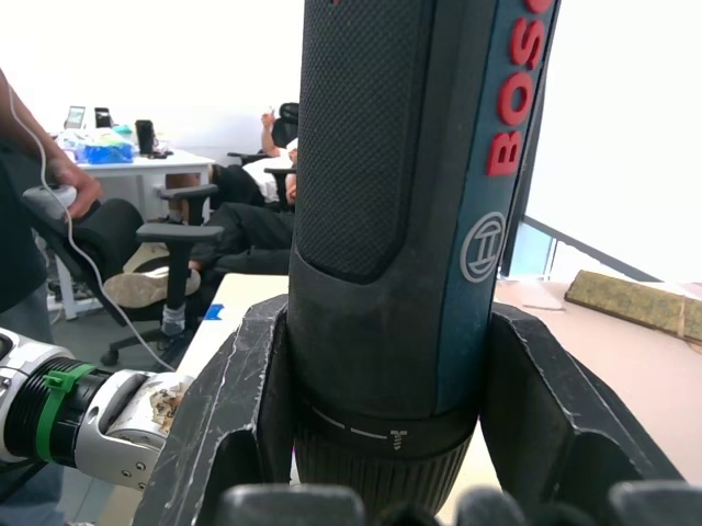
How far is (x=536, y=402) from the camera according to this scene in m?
0.064

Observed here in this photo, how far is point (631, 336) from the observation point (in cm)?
52.8

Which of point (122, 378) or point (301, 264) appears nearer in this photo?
point (301, 264)

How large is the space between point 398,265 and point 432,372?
0.063 feet

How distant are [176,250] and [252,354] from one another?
1.236m

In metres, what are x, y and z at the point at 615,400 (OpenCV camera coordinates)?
(0.037, 0.020, 0.061)

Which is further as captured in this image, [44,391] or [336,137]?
[44,391]

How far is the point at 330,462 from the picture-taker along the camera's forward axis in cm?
7.9

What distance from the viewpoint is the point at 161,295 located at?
1312mm

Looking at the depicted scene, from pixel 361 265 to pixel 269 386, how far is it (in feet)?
0.074

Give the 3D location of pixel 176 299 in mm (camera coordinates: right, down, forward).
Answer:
(-527, 116, 1277)

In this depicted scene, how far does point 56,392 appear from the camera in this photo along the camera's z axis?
234 mm

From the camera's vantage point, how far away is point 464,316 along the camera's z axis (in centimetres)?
6.7

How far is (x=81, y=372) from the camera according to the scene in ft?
0.810

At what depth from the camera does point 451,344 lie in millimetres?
67

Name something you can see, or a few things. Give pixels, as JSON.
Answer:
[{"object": "person", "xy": [21, 219]}]

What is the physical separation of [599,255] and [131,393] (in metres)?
1.107
